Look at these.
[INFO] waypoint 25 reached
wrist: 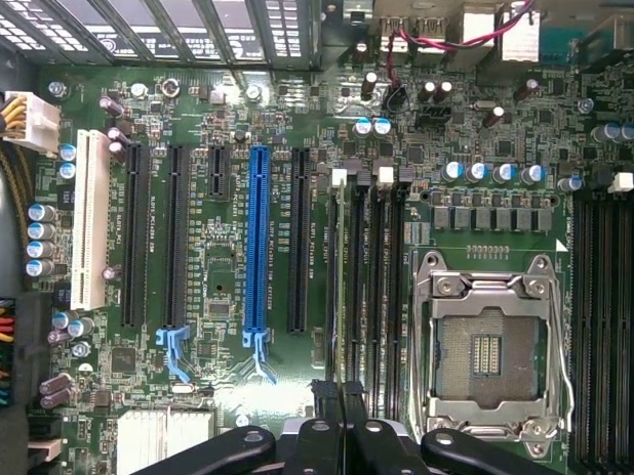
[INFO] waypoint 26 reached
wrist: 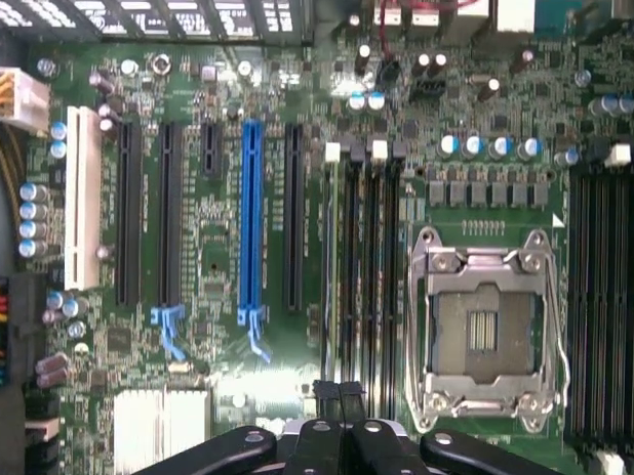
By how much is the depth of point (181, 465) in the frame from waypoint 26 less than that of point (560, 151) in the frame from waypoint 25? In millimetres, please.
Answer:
128
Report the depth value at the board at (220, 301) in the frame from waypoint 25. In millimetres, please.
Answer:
203
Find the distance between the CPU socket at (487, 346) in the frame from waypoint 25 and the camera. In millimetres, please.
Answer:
200
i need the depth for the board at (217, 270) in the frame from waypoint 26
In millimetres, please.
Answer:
203
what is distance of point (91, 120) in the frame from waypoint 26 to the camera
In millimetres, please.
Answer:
192
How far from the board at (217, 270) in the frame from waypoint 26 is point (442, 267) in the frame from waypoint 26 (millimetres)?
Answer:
112
